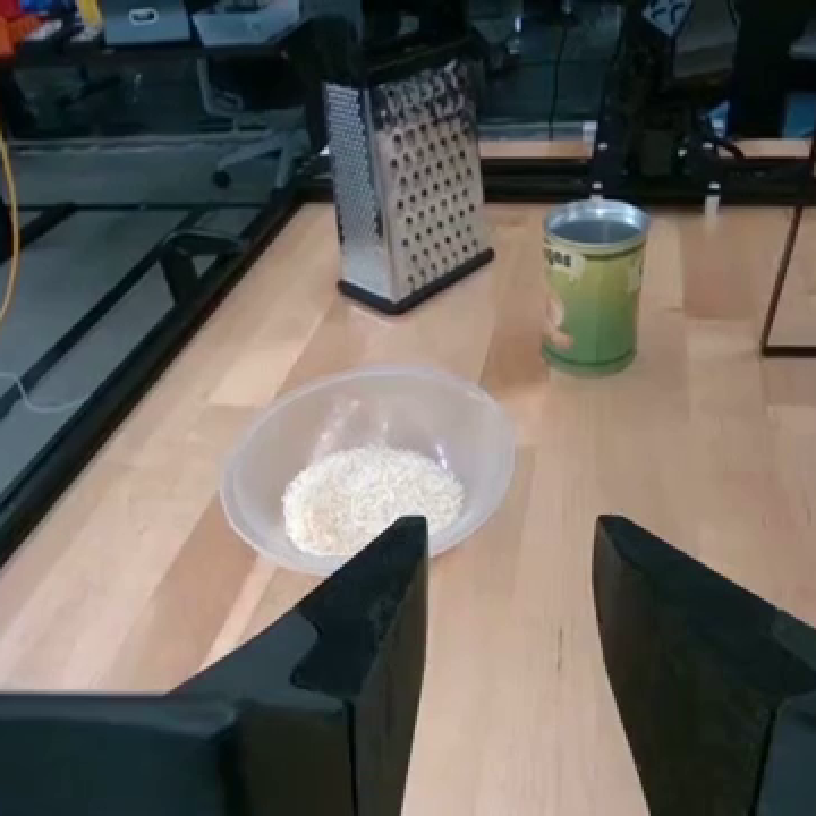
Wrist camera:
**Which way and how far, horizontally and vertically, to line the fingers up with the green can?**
The horizontal and vertical correction to target the green can is 0.091 meters to the right and 0.006 meters up.

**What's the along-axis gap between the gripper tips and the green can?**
Measured along the approach axis, the fingertips are short of the green can by 0.397 meters.

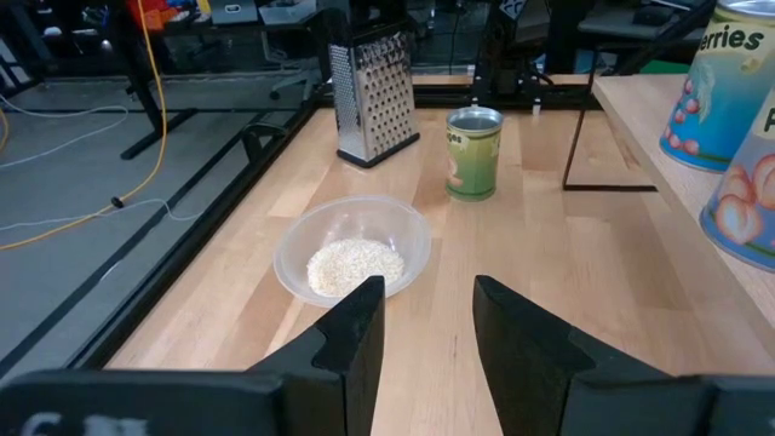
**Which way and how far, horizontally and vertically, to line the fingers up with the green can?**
The horizontal and vertical correction to target the green can is 0.091 meters to the right and 0.006 meters up.

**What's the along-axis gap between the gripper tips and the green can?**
Measured along the approach axis, the fingertips are short of the green can by 0.397 meters.

